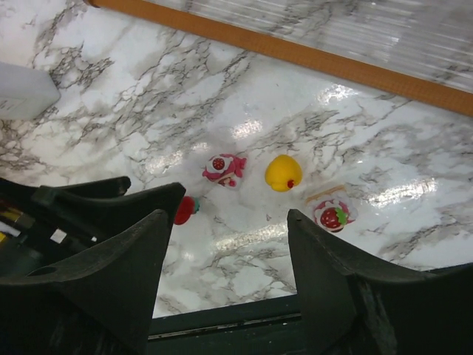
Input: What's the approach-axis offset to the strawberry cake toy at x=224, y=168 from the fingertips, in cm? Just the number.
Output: 13.5
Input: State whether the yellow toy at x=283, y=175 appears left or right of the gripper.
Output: right
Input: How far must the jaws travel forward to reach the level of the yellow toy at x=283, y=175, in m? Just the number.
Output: 0.121
